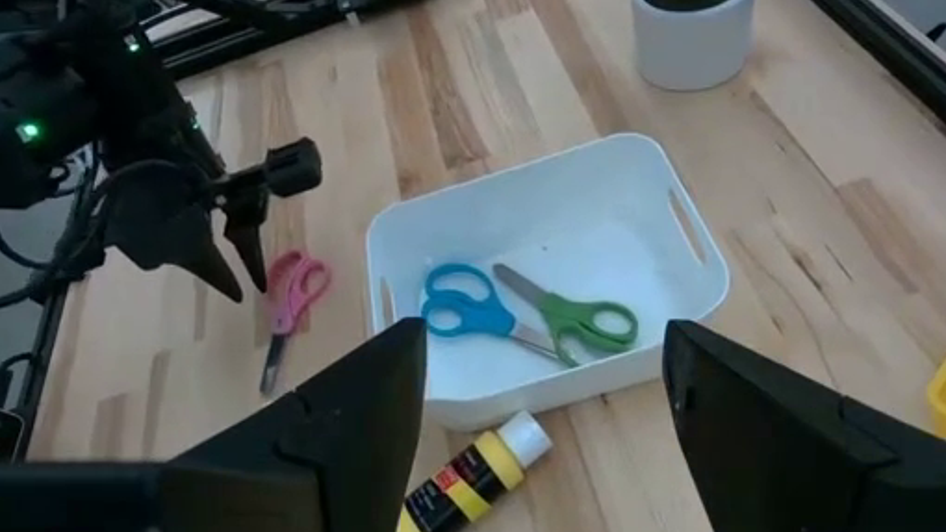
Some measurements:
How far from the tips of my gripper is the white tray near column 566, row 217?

331mm

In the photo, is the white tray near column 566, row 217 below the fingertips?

no

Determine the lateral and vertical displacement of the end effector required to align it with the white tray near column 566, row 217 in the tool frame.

right: 44mm, then down: 81mm

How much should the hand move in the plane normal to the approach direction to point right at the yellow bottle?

left: 30mm, then down: 192mm

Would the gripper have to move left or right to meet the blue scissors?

left

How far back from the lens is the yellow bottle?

330mm

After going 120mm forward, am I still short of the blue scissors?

yes

